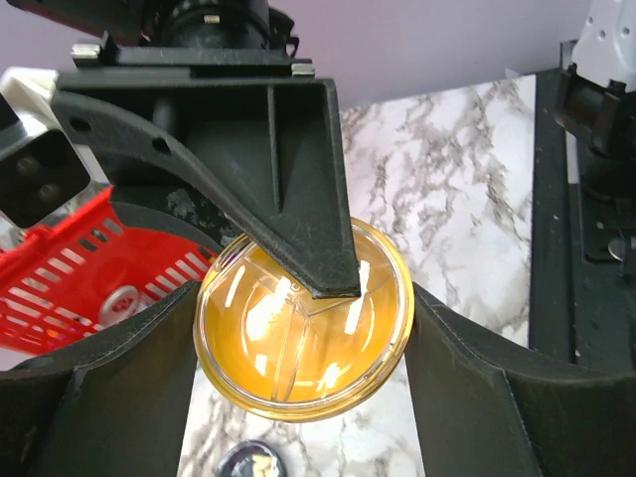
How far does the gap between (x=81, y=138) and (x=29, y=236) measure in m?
0.280

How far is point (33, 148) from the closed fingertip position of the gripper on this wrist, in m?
0.134

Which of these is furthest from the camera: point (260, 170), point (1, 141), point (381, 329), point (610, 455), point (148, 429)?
point (1, 141)

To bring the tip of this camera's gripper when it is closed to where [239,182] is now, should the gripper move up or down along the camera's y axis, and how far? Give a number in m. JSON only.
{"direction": "up", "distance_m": 0.040}

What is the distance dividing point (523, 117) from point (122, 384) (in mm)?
599

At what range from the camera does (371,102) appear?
768 millimetres

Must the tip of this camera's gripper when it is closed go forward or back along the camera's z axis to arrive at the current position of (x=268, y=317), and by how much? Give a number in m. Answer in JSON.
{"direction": "back", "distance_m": 0.020}

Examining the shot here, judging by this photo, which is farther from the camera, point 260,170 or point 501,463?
point 260,170

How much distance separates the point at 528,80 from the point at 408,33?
0.206 meters

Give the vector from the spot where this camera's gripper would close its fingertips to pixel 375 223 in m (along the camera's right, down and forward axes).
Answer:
(0.081, -0.046, 0.383)

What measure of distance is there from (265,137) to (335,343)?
0.080 m

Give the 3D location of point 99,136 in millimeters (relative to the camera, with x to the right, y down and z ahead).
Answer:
(-82, -39, 142)

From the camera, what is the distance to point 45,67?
2.153ft

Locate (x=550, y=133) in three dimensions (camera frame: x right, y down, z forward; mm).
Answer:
(302, -144, 508)

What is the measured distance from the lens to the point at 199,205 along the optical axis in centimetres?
17.0

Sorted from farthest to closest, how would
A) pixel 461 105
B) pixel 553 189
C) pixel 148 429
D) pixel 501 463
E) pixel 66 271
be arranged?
pixel 461 105 > pixel 553 189 > pixel 66 271 > pixel 148 429 > pixel 501 463

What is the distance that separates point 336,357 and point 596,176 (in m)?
0.405

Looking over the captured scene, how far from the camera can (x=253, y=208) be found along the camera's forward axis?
0.438 feet

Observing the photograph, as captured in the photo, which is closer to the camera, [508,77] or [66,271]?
[66,271]

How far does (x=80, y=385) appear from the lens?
0.227 feet

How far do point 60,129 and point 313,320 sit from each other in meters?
0.145

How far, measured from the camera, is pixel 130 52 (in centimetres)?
14.8

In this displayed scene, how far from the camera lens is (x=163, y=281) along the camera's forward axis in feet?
1.558

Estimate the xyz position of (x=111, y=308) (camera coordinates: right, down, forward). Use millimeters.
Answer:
(-231, 72, 427)

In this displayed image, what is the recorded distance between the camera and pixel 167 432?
10.8 centimetres

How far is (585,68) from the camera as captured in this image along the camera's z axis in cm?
32.0

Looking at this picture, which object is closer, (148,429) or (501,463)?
(501,463)
